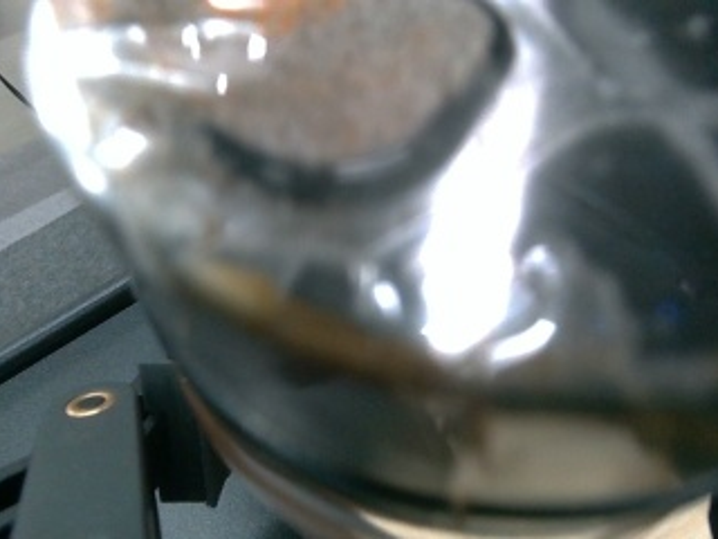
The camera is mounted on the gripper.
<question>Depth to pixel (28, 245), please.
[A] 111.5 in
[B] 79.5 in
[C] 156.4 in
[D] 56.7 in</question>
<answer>[D] 56.7 in</answer>
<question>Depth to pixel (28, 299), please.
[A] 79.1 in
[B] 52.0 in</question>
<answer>[B] 52.0 in</answer>
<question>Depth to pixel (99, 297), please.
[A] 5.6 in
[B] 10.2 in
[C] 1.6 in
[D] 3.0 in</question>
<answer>[B] 10.2 in</answer>
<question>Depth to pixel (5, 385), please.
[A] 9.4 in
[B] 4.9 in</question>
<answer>[A] 9.4 in</answer>
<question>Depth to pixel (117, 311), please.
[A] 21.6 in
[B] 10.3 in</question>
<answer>[B] 10.3 in</answer>
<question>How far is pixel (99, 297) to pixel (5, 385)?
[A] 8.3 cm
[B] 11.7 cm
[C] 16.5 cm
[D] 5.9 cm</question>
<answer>[D] 5.9 cm</answer>
